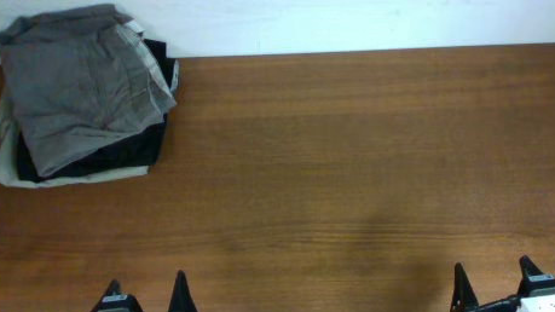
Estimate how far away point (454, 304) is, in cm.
75.5
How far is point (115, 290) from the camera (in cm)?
76.8
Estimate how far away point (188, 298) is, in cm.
75.1
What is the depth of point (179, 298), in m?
0.71
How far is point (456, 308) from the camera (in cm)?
74.7
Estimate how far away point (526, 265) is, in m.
0.77
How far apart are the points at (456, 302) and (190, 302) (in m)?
0.36
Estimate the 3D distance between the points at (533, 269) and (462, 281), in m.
0.10
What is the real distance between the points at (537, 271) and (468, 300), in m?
0.12
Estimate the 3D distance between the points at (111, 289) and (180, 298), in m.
0.12
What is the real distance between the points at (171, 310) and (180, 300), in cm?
1.8
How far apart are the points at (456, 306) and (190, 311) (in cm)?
36.2
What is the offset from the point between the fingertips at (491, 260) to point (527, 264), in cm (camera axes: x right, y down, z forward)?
4.8, 0.5, -0.7
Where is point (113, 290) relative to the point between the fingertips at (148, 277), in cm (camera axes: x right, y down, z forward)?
-4.7, 1.8, -0.5
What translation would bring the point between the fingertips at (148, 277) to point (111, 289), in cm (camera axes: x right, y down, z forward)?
-4.7, 1.6, -0.8
